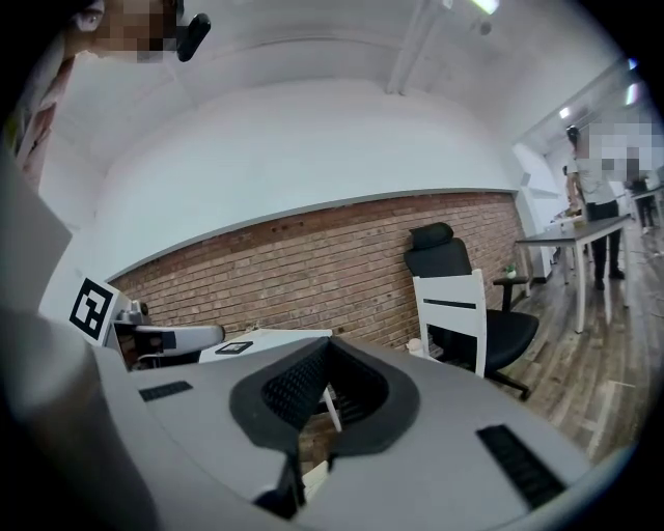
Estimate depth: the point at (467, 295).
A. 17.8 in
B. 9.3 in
A
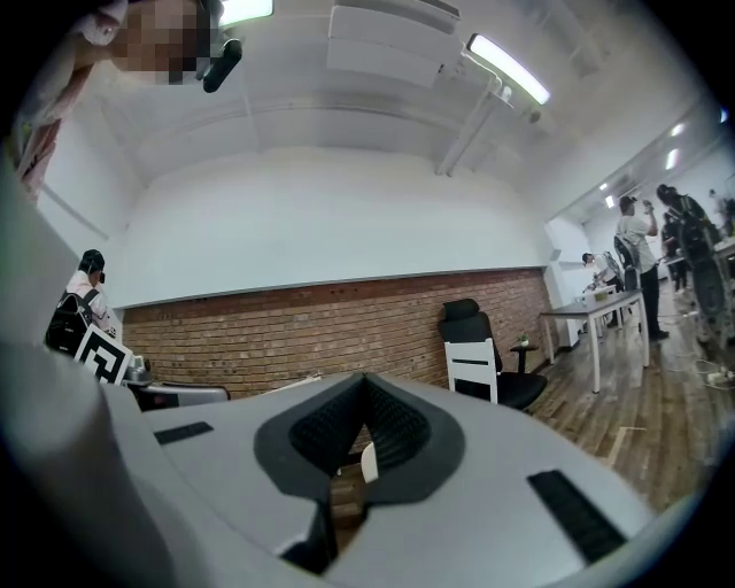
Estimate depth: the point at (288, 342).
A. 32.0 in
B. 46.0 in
B
